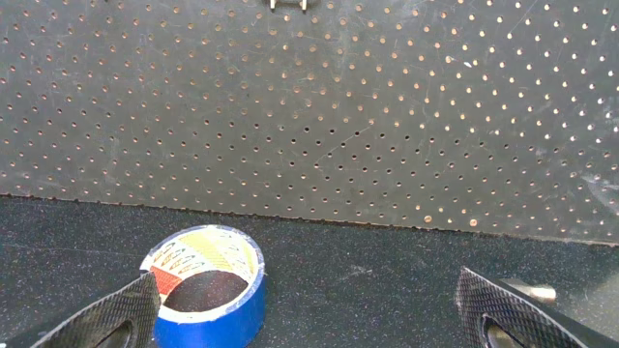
Q1. After a vertical cut through the gripper's center, which piece, left or right, should I keep to hold on to the blue tape roll at pixel (222, 328)?
Options: right | left
A1. left

Q2. To make more packing room between the gripper and the blue tape roll at pixel (222, 328), which direction should the blue tape roll at pixel (222, 328) be pushed, as seen from the camera, left or right?
Options: right | left
A2. left

